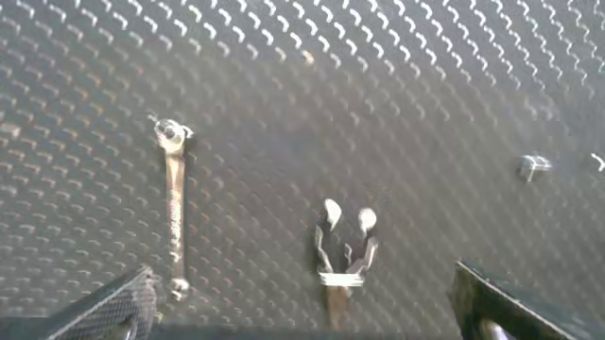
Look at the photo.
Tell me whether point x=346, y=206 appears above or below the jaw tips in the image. above
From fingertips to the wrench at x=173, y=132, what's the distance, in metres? 0.245
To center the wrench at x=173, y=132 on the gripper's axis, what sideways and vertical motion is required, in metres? left by 0.133; down by 0.025
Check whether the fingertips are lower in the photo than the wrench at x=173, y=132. yes
